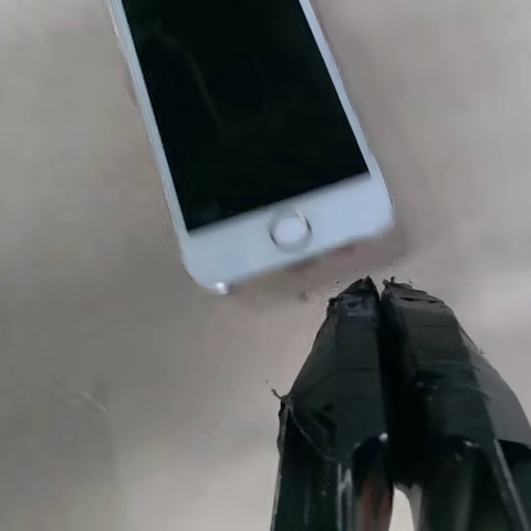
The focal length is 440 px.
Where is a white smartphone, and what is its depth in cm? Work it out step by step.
Position in the image: (273, 179)
Opposite edges: (154, 150), (345, 94)
Size in the image = √((345 − 154)² + (150 − 94)²) = 199 px
Physical size ≈ 5.8 cm
Distance = focal length × physical size ÷ size in the image = 440 × 5.8 ÷ 199 = 12.8 cm
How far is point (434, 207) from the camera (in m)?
0.142
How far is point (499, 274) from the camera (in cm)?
14.2
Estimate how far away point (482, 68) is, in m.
0.151
